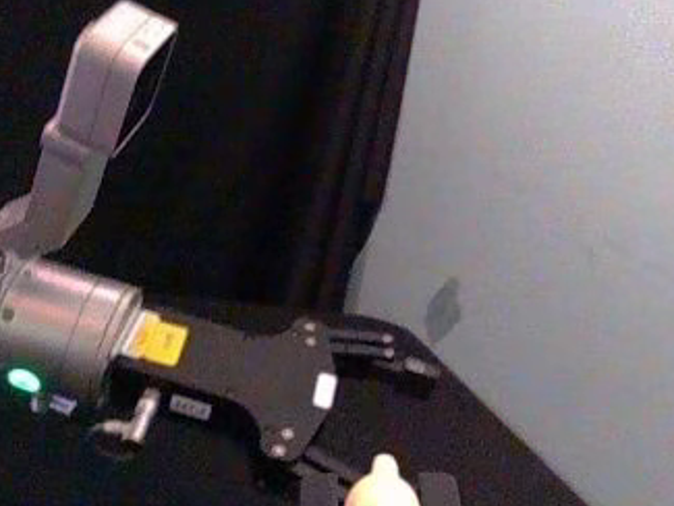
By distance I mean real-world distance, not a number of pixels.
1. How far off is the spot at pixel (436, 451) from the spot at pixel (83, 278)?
35.7 centimeters
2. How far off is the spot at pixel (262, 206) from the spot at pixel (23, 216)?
69.0 centimeters
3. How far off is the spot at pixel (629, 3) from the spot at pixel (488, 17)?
20.7 centimeters
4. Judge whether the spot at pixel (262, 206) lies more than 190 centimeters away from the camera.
no
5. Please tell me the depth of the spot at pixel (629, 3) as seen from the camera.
61.9 centimeters
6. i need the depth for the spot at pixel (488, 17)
80.8 centimeters
